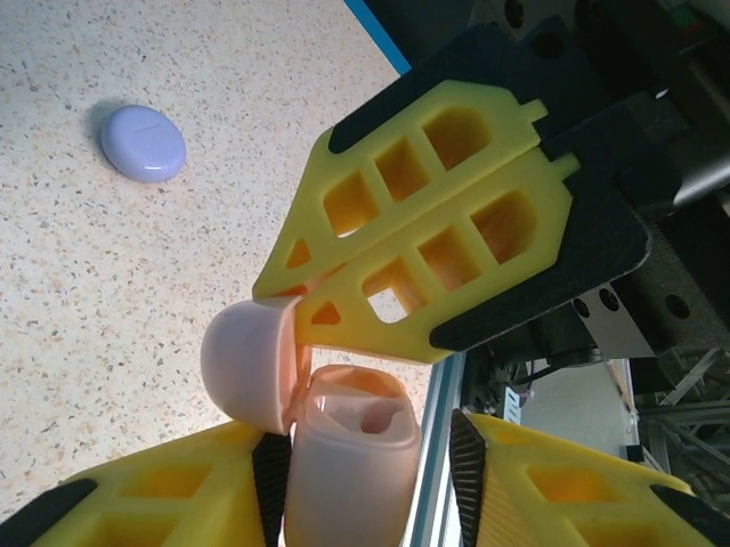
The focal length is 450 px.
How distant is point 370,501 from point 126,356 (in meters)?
0.222

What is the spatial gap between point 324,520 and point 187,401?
0.222 metres

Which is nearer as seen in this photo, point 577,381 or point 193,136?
point 193,136

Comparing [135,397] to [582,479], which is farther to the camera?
[135,397]

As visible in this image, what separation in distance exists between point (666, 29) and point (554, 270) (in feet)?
0.149

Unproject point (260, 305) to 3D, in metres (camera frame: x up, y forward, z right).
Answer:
(-0.006, 0.076, -0.018)

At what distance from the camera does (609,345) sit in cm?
12.3

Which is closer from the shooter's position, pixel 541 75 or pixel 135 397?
pixel 541 75

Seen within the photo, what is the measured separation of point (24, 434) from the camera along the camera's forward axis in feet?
0.658

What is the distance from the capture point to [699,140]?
7.1 cm

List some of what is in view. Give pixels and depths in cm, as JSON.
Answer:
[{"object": "pink charging case", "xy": [348, 473], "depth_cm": 6.3}, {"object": "lid", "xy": [245, 365], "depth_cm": 6.7}]

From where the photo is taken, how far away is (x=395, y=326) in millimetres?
82

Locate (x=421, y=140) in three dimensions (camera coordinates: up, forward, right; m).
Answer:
(0.024, 0.082, 0.010)

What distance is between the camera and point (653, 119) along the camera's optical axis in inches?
2.80

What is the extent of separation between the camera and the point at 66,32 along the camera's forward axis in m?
0.273

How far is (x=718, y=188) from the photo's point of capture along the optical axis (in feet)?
0.243

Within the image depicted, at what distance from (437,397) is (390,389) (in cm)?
37.2

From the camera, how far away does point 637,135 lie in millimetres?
71
